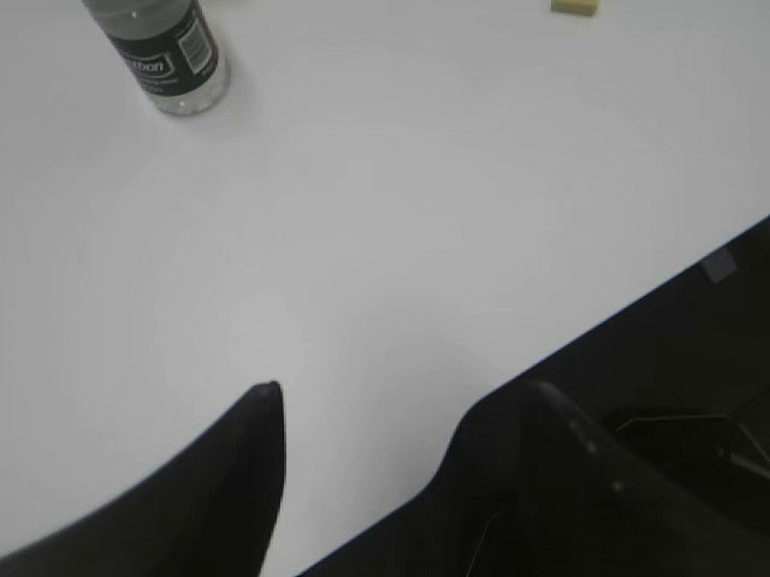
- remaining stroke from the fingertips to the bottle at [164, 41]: 27.4 cm.
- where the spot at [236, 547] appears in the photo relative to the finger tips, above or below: Below.
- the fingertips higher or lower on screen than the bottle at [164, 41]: Lower.
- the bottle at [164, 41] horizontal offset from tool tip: Left 13.4 cm.
